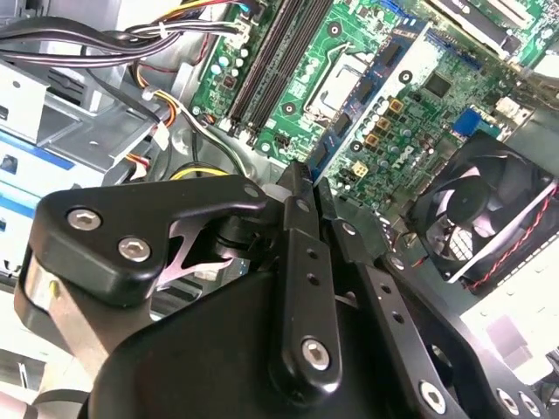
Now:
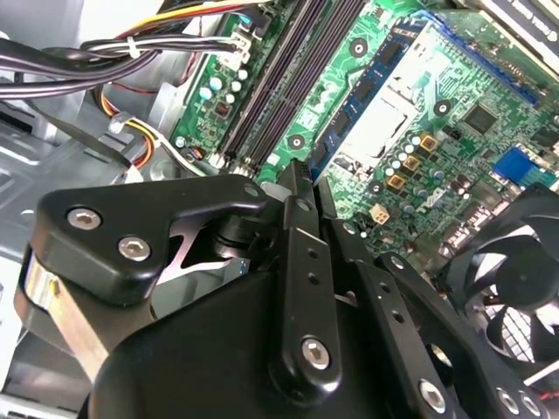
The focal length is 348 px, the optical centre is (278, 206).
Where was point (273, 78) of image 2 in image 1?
[268, 56]
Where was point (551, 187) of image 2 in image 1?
[497, 137]
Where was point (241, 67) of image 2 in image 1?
[243, 47]
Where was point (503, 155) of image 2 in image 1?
[460, 116]
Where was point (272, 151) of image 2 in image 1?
[269, 117]
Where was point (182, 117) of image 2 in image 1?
[197, 91]
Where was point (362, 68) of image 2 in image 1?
[338, 46]
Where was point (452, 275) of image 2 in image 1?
[417, 212]
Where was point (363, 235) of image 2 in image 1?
[348, 188]
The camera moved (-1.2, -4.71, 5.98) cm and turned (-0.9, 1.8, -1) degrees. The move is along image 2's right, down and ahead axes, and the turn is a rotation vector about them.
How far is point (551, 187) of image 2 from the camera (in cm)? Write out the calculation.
Match in image 1: (497, 137)
Lens distortion: small
Without the rotation = (497, 137) rotated by (0.9, -1.8, 1) degrees = (484, 136)
Shift in x = 484 - 551 = -67 px
Pixels from centre = 484 - 278 = 206 px
Depth = (focal length * move right - pixels from centre * move ahead) / shift = (348 * (-1.2) - 206 * 5.98) / (-67) = (-417.6 - 1231.88) / (-67) = -1649.48 / (-67) = 24.6 cm
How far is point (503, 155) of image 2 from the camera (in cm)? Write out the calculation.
Match in image 1: (460, 116)
Lens distortion: small
Without the rotation = (460, 116) rotated by (0.9, -1.8, 1) degrees = (449, 115)
Shift in x = 449 - 503 = -54 px
Pixels from centre = 449 - 278 = 171 px
Depth = (focal length * move right - pixels from centre * move ahead) / shift = (348 * (-1.2) - 171 * 5.98) / (-54) = (-417.6 - 1022.58) / (-54) = -1440.18 / (-54) = 26.7 cm
